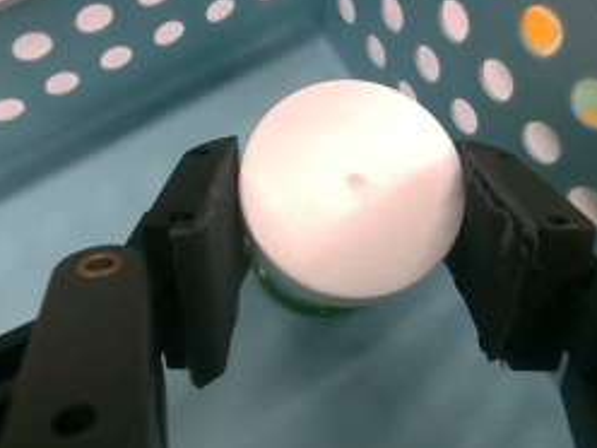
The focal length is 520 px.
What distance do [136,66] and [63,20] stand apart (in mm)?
26

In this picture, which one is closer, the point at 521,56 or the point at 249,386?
the point at 521,56

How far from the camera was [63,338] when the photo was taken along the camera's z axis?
0.060 meters

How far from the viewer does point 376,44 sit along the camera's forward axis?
13.6cm

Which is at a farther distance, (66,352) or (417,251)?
(417,251)

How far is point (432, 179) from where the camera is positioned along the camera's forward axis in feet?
0.279

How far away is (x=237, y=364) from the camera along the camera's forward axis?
0.137 meters

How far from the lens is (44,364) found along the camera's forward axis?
56 millimetres

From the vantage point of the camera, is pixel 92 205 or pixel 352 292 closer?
pixel 352 292

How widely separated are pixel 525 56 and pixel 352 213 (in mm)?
45

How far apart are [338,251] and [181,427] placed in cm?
7.8

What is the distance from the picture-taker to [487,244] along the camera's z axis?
8.3 centimetres

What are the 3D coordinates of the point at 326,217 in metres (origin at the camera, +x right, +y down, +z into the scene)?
(0.004, -0.001, 0.082)

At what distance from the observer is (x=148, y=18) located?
12.8 cm

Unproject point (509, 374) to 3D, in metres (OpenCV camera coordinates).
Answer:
(0.057, 0.041, 0.140)

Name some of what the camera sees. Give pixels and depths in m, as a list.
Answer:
- white-capped bottle (350, 189): 0.083 m

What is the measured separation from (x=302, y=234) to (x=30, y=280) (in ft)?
0.309

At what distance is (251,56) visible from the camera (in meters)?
0.158
